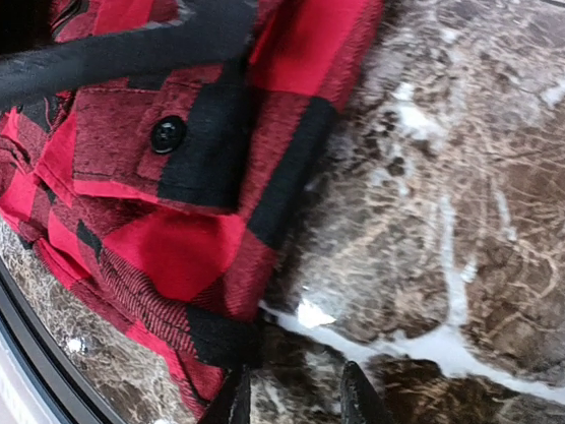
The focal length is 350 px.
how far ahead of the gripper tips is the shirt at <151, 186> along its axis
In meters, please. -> 0.027
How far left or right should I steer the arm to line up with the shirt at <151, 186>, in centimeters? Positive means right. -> -4.3
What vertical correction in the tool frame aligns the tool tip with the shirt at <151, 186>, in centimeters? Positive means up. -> 4.9
